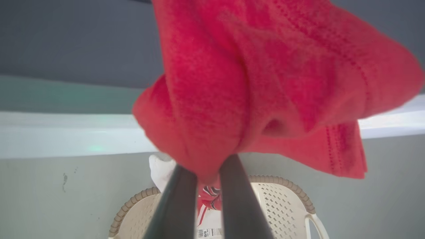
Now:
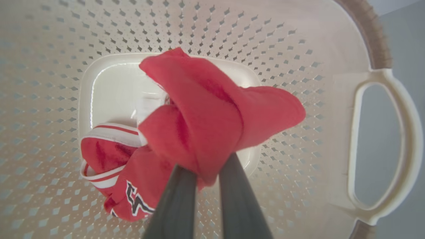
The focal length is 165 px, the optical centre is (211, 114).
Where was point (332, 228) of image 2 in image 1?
out of view
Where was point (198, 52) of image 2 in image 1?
hidden
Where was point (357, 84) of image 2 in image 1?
[304, 216]
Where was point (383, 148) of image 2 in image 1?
[367, 224]
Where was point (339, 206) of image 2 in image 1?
out of view
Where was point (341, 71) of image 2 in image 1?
[297, 205]
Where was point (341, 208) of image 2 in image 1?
out of view
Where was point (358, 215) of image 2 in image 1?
out of view
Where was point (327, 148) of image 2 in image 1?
out of view
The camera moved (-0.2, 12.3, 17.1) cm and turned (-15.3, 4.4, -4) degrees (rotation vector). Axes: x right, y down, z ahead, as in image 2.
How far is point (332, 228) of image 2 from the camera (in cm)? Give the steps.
Same point in image 1: out of view, so can't triangulate
Estimated depth ≈ 14.0 cm
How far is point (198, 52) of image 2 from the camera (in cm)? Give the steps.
Same point in image 1: hidden, so can't triangulate
Estimated depth ≈ 22.0 cm
